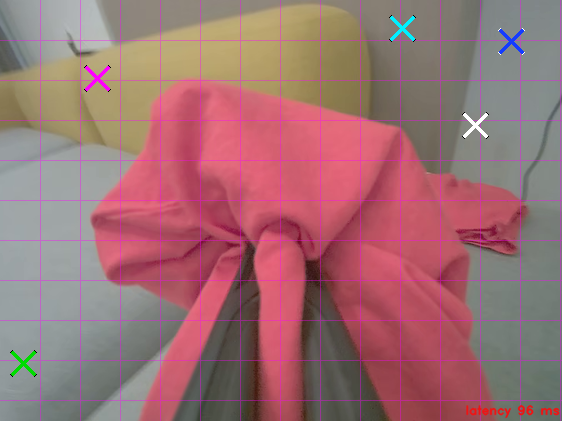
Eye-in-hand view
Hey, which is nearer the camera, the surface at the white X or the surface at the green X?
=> the surface at the green X
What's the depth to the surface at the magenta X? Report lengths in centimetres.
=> 109.3 centimetres
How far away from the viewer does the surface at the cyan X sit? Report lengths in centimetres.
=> 66.6 centimetres
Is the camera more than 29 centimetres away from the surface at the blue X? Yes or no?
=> yes
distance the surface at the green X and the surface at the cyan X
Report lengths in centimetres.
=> 93.2 centimetres
